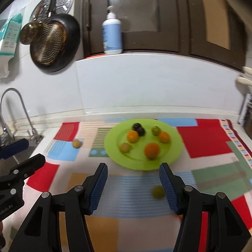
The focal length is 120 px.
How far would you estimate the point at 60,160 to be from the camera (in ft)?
0.983

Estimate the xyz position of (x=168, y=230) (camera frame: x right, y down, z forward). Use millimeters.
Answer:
(70, 180, 137)

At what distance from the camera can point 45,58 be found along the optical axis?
0.935 feet

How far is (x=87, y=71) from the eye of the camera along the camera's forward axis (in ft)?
1.172

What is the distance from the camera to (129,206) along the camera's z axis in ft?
0.617

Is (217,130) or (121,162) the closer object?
(121,162)

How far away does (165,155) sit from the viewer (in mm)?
280

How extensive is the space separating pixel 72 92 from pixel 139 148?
1.021 ft

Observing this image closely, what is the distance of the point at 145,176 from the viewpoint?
24.6 cm

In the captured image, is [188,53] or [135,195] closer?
[135,195]

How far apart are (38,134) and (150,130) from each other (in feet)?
1.493

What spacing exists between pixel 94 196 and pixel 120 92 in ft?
1.193

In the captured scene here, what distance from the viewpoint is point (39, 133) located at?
1.427 feet

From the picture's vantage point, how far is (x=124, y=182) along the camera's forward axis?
23.7 cm

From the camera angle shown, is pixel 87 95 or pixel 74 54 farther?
pixel 87 95

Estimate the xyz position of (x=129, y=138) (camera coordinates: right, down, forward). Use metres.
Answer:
(0.009, 0.035, 0.331)

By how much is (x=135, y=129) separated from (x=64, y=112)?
0.300 meters
